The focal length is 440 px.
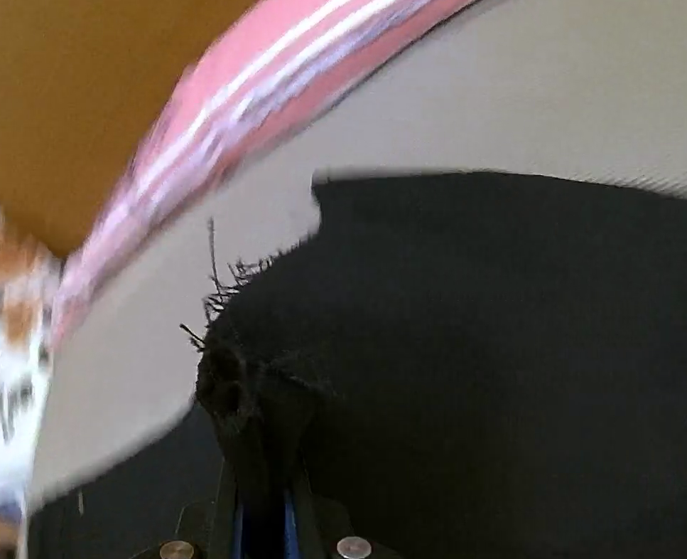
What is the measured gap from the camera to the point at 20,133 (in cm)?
54.4

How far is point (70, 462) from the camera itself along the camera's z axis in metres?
0.431

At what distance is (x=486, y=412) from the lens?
0.179 m

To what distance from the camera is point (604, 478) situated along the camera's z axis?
137 mm

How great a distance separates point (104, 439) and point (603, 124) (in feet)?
1.698

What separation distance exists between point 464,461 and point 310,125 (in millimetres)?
329

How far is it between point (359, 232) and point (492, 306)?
11.4 cm

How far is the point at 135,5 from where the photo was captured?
43.6 centimetres

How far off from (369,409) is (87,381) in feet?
1.477

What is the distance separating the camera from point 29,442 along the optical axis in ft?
1.921

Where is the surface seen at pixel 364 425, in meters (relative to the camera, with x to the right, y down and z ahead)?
(0.011, 0.071, 0.208)

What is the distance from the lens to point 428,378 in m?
0.204

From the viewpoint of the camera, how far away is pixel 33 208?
67.1 cm

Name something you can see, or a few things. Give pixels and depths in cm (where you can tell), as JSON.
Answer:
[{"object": "pants", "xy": [240, 387]}, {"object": "cushion", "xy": [5, 353], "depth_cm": 73.2}, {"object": "pillow", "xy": [334, 55], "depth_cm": 34.5}, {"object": "cloth", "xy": [547, 369], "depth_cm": 17.4}]

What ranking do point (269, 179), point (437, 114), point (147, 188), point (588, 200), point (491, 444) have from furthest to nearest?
point (147, 188) > point (269, 179) > point (437, 114) > point (588, 200) > point (491, 444)

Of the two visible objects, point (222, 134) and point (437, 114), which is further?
point (222, 134)

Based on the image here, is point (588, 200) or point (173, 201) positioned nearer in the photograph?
point (588, 200)

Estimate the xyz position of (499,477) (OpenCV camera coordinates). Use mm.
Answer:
(68, 77, 160)
